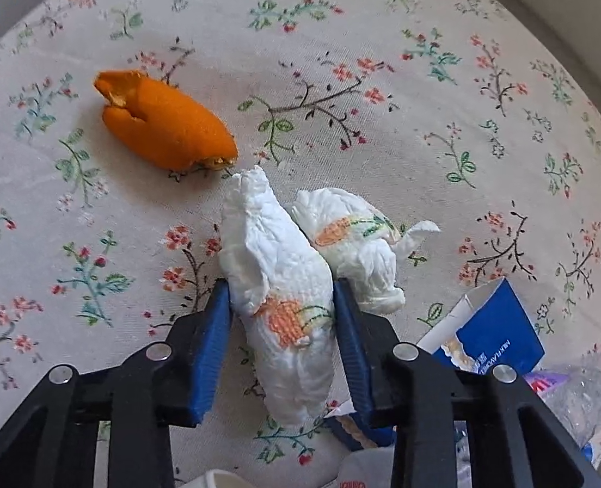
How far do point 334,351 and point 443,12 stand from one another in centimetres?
21.4

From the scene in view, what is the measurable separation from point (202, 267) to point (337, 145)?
8.1 centimetres

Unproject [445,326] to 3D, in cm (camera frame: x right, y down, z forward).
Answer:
(6.6, 3.9, 14.2)

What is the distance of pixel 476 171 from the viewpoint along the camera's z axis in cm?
15.5

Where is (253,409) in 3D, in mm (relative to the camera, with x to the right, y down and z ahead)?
(-19, 72, 132)

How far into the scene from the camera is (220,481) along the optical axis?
0.346ft

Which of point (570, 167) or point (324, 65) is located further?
point (570, 167)

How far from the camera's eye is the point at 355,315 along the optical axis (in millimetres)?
98

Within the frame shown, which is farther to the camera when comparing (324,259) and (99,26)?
(99,26)

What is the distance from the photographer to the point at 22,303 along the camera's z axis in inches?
4.77

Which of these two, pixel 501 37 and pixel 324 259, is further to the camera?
pixel 501 37

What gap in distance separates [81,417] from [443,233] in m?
0.156

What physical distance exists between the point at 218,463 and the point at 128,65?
0.203m

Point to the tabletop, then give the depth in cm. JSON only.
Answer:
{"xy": [398, 11], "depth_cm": 16.3}

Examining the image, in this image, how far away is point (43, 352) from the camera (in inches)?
4.71

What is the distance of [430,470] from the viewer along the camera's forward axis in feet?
0.150

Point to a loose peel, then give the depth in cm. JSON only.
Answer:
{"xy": [167, 122], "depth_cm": 12.4}

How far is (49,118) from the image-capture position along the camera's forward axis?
0.136m

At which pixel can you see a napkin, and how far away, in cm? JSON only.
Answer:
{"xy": [278, 277], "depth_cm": 11.0}

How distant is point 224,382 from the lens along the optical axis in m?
0.132
